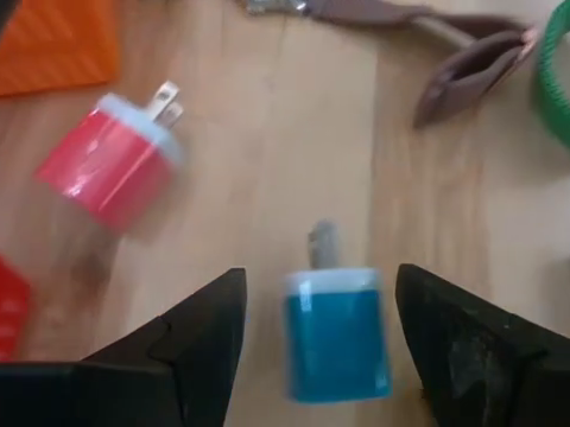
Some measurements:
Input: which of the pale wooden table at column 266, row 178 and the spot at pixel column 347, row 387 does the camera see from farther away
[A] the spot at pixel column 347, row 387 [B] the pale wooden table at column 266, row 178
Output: B
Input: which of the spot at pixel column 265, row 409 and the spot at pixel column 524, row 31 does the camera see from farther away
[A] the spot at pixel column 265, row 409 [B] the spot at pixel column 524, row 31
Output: B
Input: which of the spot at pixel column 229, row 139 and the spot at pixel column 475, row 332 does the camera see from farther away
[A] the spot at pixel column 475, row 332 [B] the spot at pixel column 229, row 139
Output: B
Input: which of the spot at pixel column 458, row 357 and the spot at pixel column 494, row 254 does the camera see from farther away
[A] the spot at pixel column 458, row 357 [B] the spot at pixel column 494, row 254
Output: B
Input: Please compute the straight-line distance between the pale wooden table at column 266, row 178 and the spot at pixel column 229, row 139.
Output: 0.9 in.
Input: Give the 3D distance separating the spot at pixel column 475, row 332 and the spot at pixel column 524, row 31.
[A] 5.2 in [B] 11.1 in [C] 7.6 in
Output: A
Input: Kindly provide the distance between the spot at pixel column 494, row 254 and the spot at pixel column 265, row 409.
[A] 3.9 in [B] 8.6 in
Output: A
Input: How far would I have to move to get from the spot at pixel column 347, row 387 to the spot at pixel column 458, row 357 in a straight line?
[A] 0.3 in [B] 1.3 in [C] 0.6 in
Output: B
